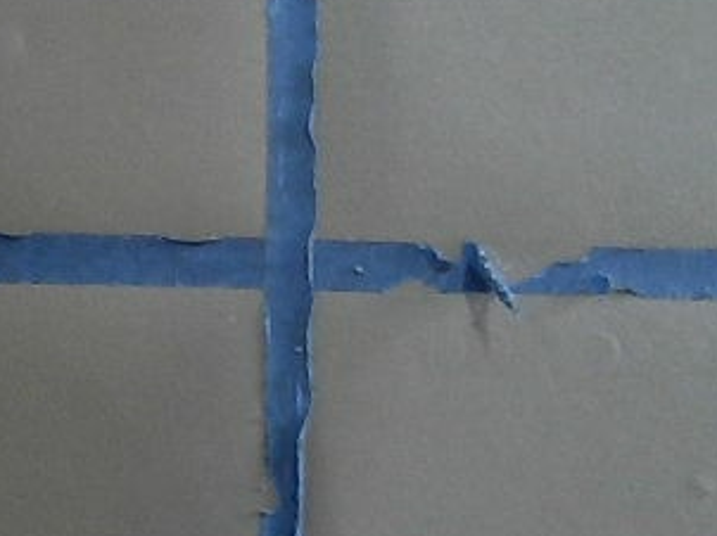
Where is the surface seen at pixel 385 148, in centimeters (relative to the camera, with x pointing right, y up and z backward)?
(0.5, 2.3, -21.9)

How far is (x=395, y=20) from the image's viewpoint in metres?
0.222

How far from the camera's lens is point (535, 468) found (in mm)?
218

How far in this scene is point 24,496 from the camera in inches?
7.94

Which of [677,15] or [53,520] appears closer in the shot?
[53,520]

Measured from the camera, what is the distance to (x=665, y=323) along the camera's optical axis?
0.225 meters

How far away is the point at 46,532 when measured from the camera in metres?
0.202

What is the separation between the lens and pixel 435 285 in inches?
8.59

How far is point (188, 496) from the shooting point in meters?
0.207

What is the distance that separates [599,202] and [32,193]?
11.0 cm

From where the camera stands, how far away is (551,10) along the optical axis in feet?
0.746

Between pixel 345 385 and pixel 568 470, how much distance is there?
0.046 metres

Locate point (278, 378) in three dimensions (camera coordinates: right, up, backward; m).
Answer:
(-0.015, -0.021, -0.212)

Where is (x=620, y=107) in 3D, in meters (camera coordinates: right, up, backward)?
(0.051, 0.031, -0.228)

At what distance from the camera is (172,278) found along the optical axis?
0.210m

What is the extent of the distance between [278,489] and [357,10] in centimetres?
9.5

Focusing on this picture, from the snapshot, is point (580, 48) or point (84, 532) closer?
point (84, 532)

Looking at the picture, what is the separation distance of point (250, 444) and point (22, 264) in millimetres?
56

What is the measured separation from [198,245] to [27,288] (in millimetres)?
34

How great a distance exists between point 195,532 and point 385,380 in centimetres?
4.7
